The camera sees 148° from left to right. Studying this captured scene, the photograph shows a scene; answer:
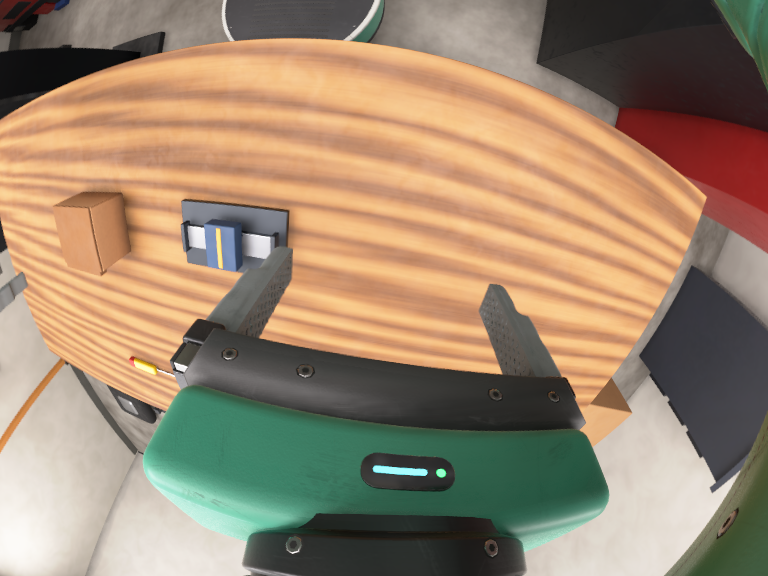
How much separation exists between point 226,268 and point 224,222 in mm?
73

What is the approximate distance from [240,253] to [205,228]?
7.0cm

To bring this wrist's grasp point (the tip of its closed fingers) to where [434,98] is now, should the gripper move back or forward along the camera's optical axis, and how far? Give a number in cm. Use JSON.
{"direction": "forward", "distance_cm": 17.6}

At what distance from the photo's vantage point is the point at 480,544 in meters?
0.034

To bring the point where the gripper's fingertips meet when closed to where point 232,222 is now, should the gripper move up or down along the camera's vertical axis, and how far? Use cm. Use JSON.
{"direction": "up", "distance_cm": 9.6}

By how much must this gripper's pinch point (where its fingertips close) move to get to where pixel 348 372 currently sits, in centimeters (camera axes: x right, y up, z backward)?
(-1.3, -2.5, 9.2)

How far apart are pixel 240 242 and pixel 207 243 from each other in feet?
0.179

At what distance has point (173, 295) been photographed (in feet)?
1.702

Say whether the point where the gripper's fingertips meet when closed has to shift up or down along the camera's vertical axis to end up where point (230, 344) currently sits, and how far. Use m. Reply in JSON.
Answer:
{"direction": "down", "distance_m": 0.019}

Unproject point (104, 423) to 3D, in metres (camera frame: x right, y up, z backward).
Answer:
(-3.919, -1.900, -2.549)

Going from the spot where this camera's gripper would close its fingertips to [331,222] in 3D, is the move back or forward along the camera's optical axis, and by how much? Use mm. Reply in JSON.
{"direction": "forward", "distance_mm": 274}

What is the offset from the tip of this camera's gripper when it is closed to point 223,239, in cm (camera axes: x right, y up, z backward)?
(-24.6, 6.9, -23.7)

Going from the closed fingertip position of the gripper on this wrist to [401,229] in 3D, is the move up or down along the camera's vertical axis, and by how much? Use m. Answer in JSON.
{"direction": "up", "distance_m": 0.084}

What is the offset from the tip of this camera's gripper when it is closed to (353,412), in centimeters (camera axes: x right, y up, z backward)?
(-1.1, -3.2, 10.2)

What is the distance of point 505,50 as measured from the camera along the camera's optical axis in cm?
89.1

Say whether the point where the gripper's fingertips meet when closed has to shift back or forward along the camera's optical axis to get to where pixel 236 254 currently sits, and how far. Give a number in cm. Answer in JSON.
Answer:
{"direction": "forward", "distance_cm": 25.5}

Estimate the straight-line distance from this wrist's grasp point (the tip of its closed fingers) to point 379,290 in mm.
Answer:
333

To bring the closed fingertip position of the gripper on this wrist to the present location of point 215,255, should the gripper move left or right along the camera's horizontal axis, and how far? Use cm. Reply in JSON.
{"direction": "left", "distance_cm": 26.9}

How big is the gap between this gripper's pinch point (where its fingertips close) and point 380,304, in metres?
0.349

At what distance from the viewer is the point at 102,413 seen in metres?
2.524
